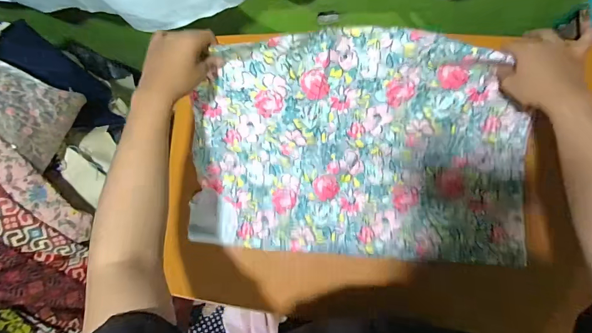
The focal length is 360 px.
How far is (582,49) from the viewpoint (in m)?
0.428

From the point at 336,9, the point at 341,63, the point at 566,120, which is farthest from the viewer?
the point at 336,9

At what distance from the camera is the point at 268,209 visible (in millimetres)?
602

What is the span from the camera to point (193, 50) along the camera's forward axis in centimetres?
42.7

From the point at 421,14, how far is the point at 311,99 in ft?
1.769

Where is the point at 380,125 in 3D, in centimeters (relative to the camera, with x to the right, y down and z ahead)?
(13.2, -6.4, 55.9)

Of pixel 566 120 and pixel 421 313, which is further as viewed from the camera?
pixel 421 313

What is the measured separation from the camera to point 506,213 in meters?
0.561

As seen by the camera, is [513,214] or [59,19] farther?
[59,19]

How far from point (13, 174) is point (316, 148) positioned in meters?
0.511

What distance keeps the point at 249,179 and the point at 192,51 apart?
0.241 m

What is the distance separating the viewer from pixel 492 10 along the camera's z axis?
0.825 m

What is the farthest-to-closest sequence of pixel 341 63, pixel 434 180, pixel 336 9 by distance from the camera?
pixel 336 9
pixel 434 180
pixel 341 63

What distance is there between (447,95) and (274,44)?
0.872 ft

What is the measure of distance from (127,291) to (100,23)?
0.948m

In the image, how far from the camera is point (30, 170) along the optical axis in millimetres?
607

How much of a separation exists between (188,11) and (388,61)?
1.435ft

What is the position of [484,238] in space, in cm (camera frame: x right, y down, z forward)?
(29.1, 11.1, 56.2)

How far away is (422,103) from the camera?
1.762ft

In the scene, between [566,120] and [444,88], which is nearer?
[566,120]

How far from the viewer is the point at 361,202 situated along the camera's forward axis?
0.585 metres

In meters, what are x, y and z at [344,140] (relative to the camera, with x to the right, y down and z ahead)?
(0.077, -0.041, 0.563)

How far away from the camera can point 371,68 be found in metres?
0.516
